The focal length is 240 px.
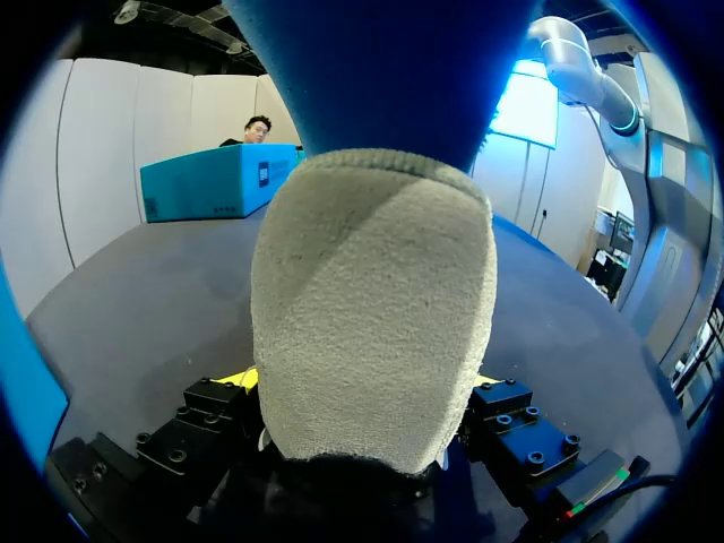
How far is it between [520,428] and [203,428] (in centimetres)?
9.3

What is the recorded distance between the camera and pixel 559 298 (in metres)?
0.235

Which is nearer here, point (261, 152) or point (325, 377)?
point (325, 377)

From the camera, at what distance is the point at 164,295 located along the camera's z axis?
186 mm

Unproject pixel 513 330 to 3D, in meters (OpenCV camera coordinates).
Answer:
(0.140, 0.049, 0.183)

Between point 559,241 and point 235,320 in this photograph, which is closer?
point 235,320

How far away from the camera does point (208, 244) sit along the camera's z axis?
0.297 meters

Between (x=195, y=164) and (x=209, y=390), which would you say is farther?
(x=195, y=164)

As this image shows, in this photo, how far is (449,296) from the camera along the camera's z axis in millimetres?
49

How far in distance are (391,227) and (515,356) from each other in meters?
0.177

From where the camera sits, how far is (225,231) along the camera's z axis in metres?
0.345

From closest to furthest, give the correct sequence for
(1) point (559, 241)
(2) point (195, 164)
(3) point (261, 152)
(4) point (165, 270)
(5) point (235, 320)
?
(5) point (235, 320)
(4) point (165, 270)
(2) point (195, 164)
(3) point (261, 152)
(1) point (559, 241)

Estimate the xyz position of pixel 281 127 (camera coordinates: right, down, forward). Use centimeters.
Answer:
(-86.3, -165.5, 216.2)

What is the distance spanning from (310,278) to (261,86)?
10.181 feet

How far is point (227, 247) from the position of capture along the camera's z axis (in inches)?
11.52

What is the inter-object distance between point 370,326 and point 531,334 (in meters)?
0.208

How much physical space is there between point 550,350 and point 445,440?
0.587ft

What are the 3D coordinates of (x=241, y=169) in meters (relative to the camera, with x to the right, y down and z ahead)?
(-0.210, -0.192, 0.357)

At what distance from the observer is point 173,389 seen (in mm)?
107

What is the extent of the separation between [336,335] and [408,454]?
42 millimetres

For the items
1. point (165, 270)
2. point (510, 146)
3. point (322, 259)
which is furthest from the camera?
point (510, 146)

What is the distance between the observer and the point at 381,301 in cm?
4.9

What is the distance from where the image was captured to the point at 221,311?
0.590 feet
